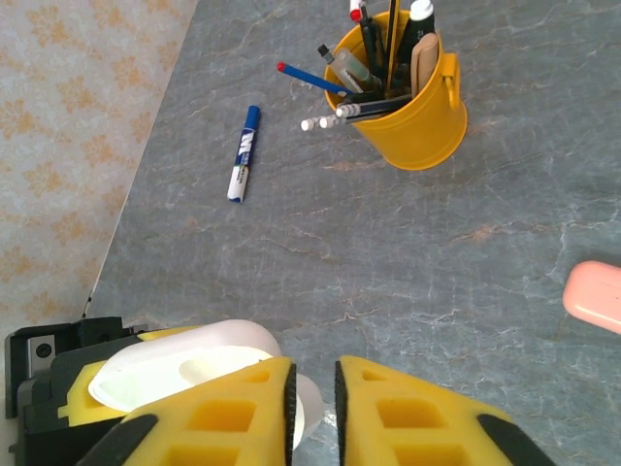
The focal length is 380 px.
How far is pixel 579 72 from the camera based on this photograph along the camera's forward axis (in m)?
0.322

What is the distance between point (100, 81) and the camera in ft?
2.031

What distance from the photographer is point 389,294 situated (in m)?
0.369

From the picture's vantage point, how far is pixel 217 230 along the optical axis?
0.505 m

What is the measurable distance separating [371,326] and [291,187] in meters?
0.187

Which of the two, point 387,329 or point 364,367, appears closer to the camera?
point 364,367

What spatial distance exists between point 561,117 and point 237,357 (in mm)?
346

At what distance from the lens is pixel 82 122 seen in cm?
61.4

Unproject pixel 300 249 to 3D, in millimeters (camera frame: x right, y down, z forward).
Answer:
(-16, 22, 432)

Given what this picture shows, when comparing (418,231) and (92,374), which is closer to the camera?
(92,374)

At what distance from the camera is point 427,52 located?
253 mm

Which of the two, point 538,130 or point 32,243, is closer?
point 538,130

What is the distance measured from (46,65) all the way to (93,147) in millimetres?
133

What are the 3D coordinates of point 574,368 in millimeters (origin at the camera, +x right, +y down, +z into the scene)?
(197, 105, 284)

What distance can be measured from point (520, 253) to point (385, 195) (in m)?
0.136

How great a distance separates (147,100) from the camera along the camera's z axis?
0.691 meters

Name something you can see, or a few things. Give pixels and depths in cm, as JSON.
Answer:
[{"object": "shut salmon-pink case", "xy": [594, 296], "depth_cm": 27.0}, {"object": "blue marker", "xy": [243, 153], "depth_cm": 48.4}, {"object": "yellow pen cup", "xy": [412, 112], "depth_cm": 28.0}, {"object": "white case", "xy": [184, 374], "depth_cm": 10.5}]

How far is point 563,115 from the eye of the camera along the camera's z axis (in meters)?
0.322
